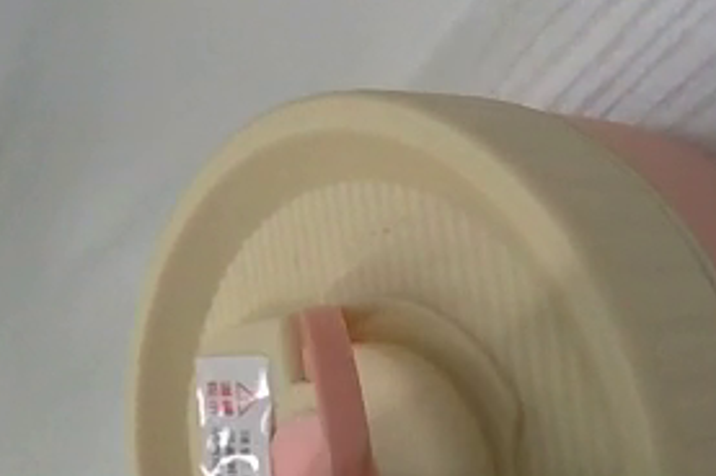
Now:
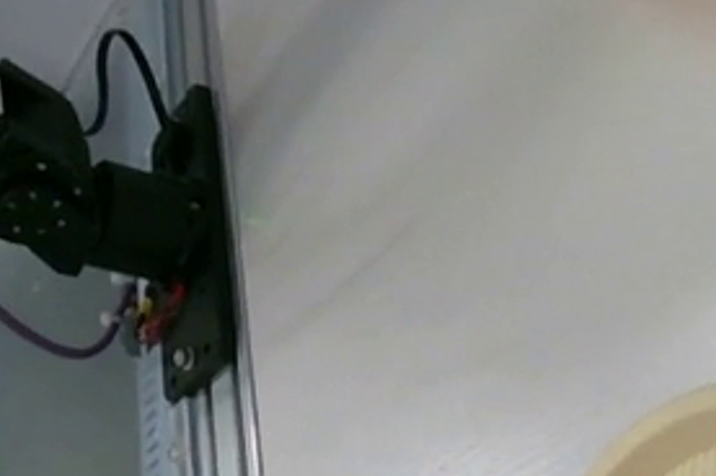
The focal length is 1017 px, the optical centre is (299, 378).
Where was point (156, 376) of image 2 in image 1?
out of view
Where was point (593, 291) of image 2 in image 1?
[187, 96]
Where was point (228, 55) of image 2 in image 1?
out of view
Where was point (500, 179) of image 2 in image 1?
out of view
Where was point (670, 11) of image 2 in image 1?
out of view
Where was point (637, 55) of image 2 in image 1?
out of view
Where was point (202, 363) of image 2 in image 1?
out of view
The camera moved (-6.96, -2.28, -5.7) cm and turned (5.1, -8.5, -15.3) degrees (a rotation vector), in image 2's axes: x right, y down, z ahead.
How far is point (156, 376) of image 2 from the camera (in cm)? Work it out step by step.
In image 1: out of view, so can't triangulate
Depth by eye ~ 63.0 cm
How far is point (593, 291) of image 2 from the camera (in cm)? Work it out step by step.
In image 1: (187, 96)
Lens distortion: small
Without the rotation = (187, 96) rotated by (-5.1, 8.5, 15.3) degrees = (402, 191)
Shift in x = 402 - 593 = -191 px
Pixels from centre = 402 - 299 = 103 px
Depth = (focal length * move right - pixels from centre * move ahead) / shift = (1017 * (-6.96) - 103 * (-5.7)) / (-191) = (-7078.32 - (-587.1)) / (-191) = -6491.22 / (-191) = 34.0 cm
